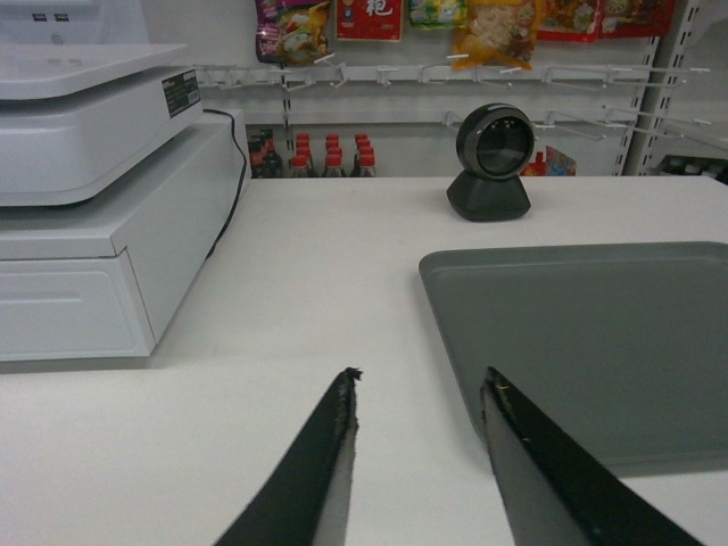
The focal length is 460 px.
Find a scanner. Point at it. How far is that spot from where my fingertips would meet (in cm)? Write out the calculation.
Where the fingertips would meet: at (412, 384), depth ≈ 10.0 cm
Scanner: at (493, 162), depth ≈ 57.2 cm
Forward = object depth - fingertip depth = 57.2 - 10.0 = 47.2 cm
Right of the fingertips ≈ 14.1 cm
Down from the fingertips ≈ -17.0 cm
Straight-line distance = √(forward² + right² + down²) = √(47.2² + 14.1² + (-17.0)²) = 52.1 cm
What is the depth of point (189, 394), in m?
0.323
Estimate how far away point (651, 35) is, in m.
1.072
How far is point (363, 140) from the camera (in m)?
1.083
